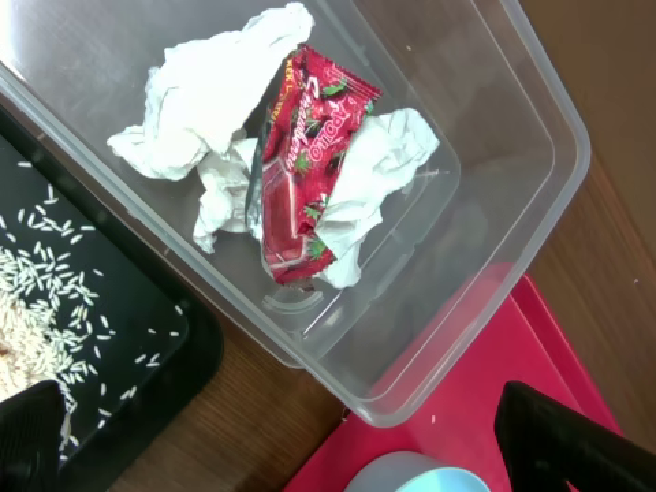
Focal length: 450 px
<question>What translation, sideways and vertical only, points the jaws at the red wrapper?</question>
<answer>Slide 1.2 centimeters right and 1.4 centimeters up.</answer>
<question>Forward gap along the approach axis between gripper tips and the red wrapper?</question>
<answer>16.6 centimeters or so.</answer>
